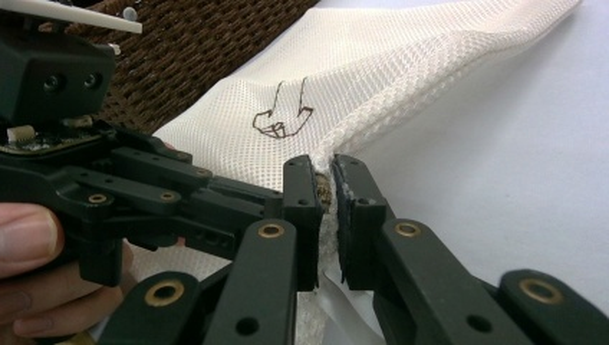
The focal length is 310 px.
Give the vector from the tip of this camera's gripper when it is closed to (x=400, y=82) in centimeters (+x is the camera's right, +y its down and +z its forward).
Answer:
(3.5, -4.7, 3.0)

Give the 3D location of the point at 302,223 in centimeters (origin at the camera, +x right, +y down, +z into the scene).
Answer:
(0.0, 1.3, 7.7)

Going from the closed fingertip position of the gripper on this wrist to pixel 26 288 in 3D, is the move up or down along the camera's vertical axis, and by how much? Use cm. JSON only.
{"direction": "down", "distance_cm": 4.1}

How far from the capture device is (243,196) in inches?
4.80

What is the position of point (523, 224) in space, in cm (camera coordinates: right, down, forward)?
(10.1, 2.4, 14.2)

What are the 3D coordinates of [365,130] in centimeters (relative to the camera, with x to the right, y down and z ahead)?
(2.6, -1.7, 13.0)

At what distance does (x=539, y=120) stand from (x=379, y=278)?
0.166 metres

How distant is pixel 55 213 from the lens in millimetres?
106

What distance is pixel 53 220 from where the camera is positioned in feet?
0.332

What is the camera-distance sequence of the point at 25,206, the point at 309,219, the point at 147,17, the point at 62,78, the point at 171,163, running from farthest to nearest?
the point at 147,17 > the point at 171,163 > the point at 62,78 > the point at 25,206 > the point at 309,219

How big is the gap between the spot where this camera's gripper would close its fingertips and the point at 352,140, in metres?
0.027

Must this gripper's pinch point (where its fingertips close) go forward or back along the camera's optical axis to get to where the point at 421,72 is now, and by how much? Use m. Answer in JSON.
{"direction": "forward", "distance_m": 0.031}

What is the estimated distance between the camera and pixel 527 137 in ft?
0.567

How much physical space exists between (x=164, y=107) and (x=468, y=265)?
1.044 ft

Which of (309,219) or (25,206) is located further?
(25,206)

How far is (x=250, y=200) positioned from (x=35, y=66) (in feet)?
0.293

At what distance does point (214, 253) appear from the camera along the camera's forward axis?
116 mm

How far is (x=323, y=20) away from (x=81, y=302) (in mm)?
392

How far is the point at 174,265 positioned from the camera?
187mm

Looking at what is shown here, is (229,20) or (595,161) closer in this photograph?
(595,161)

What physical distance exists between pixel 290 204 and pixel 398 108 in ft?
0.268

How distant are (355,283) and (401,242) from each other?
0.021 meters

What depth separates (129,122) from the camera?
33.3cm

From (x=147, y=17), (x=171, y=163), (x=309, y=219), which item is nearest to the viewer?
(x=309, y=219)

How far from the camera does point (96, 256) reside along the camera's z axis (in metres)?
0.116

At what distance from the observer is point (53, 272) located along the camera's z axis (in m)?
0.133
